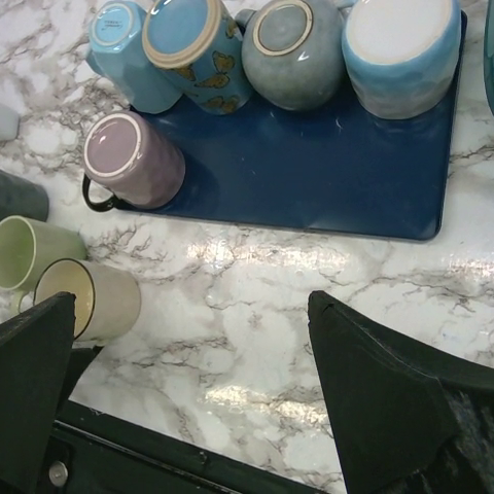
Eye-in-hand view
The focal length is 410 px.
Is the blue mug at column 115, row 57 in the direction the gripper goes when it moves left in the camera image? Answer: yes
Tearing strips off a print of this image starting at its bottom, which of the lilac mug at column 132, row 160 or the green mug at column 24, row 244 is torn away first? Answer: the green mug
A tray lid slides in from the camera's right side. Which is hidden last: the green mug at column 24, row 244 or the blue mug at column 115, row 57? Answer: the green mug
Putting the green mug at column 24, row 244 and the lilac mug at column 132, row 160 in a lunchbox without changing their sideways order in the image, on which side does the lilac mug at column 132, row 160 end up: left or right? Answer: right
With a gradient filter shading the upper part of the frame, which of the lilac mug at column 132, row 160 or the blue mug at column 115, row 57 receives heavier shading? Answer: the blue mug
